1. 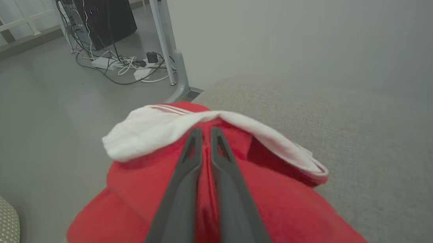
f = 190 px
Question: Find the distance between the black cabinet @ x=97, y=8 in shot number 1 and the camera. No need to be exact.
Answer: ~139 centimeters

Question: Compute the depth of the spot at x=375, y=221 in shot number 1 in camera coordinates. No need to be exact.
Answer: ~15 centimeters

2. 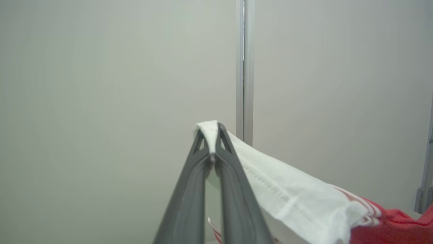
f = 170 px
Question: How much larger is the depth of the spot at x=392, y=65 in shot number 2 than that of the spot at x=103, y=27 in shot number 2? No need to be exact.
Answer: ~23 centimeters

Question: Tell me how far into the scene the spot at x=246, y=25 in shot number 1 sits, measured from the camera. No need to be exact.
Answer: ~60 centimeters

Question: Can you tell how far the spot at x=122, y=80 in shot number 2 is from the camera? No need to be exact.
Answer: ~56 centimeters

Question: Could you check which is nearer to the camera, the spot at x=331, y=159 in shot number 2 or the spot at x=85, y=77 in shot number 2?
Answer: the spot at x=85, y=77 in shot number 2

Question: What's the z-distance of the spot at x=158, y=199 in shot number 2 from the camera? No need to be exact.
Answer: ~61 centimeters

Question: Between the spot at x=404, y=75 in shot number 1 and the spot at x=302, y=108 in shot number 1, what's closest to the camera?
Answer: the spot at x=302, y=108 in shot number 1

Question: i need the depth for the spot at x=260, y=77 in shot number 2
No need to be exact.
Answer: ~67 centimeters

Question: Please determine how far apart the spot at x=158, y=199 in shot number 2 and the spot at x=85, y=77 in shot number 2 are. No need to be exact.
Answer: ~50 centimeters

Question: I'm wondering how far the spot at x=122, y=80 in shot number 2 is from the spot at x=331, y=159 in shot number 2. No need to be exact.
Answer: ~92 centimeters

